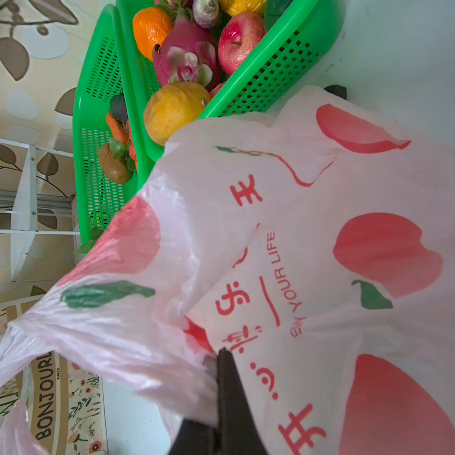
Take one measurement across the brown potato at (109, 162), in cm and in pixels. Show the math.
Physical size: about 8.2 cm
Edges: (99, 151), (128, 181)
Size in pixels = sqrt((128 - 99)^2 + (181 - 151)^2) = 42 px
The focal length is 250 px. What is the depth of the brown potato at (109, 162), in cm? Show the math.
Distance from the camera = focal length * physical size / size in pixels = 250 * 8.2 / 42 = 48.8 cm
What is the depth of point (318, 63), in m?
0.26
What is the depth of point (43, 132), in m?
0.65
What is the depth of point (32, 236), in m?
0.52
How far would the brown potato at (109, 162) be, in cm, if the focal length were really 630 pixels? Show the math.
Distance from the camera = focal length * physical size / size in pixels = 630 * 8.2 / 42 = 123.0 cm
